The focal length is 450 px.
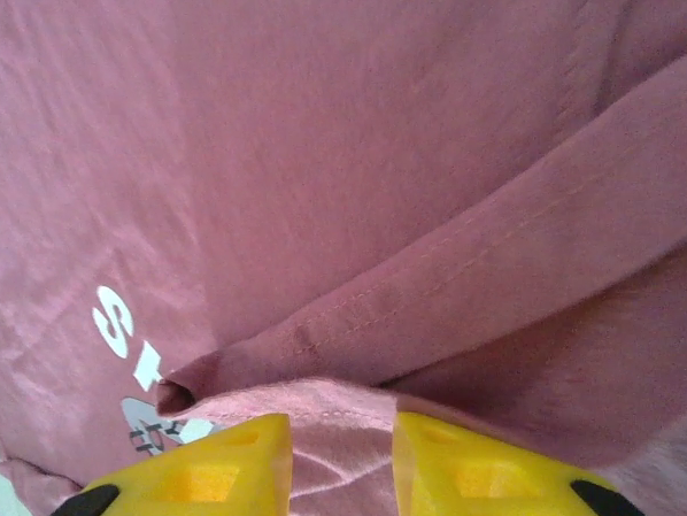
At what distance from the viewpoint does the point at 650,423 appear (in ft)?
0.253

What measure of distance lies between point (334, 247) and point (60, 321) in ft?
0.642

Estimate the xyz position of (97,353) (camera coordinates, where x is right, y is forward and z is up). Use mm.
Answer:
(-122, 218, -47)

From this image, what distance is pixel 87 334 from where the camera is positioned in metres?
0.217

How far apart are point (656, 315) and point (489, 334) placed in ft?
0.088

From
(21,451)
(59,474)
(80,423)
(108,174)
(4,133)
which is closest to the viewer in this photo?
(108,174)

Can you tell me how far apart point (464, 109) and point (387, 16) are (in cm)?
2.4

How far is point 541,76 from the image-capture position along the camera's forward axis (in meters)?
0.075

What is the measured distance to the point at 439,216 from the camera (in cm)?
9.3

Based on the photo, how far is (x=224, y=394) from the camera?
0.121 m

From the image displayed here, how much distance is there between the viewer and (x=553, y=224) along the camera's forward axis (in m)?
0.076

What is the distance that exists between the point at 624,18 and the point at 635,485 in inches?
3.24

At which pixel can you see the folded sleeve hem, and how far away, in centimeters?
(431,299), 9.2 centimeters

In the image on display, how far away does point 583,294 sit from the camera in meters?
0.075

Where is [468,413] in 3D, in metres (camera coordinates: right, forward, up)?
(0.025, 0.091, -0.032)

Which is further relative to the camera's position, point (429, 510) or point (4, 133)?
point (4, 133)

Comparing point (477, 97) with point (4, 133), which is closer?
point (477, 97)

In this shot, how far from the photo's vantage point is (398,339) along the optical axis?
99mm
